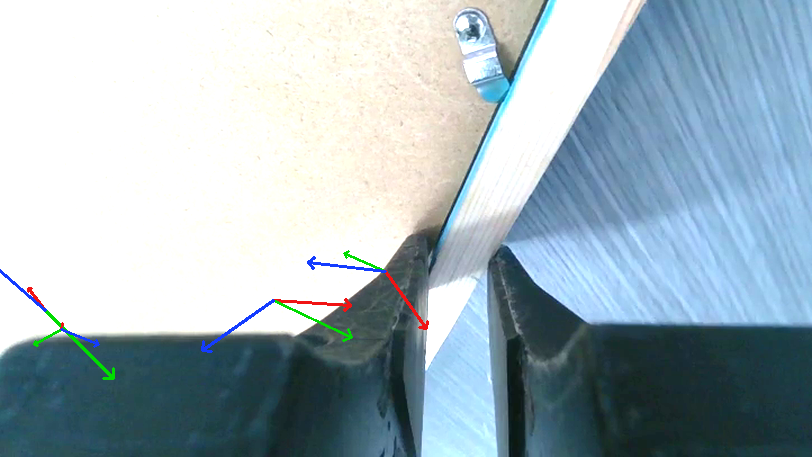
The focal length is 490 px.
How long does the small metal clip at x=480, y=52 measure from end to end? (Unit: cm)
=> 2.2
